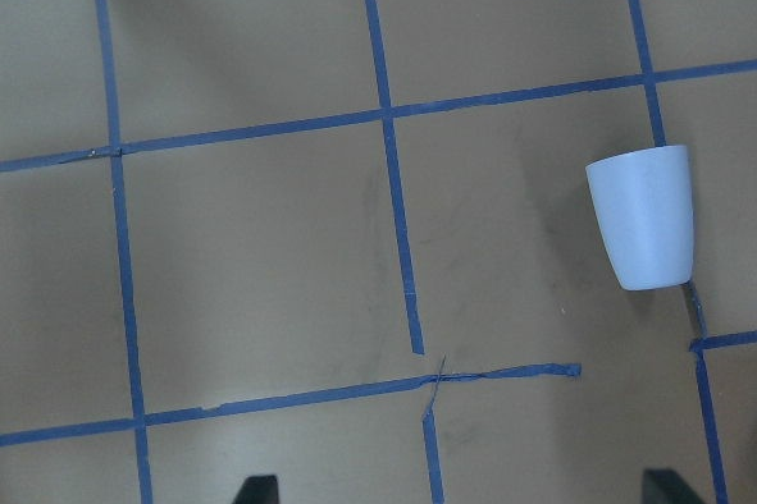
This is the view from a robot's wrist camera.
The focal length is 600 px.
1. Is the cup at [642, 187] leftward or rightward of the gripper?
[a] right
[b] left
a
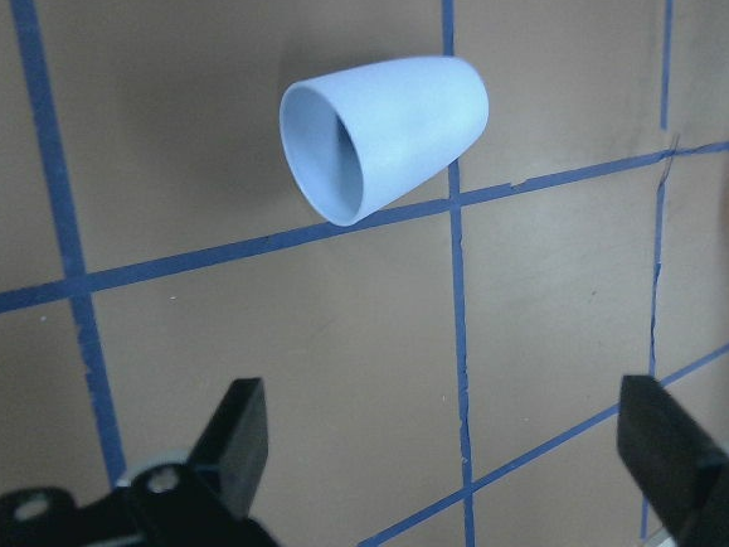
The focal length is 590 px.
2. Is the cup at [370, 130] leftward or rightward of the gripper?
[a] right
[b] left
b
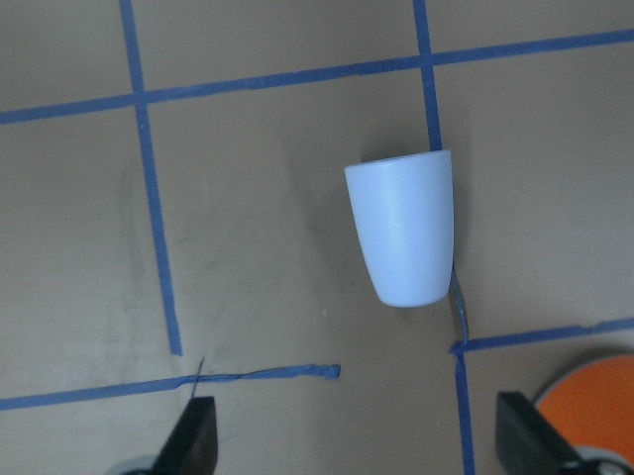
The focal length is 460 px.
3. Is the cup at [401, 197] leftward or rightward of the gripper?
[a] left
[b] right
b
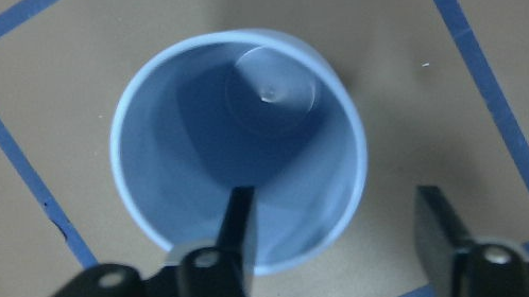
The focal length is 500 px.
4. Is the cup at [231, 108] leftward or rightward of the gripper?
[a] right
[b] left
b
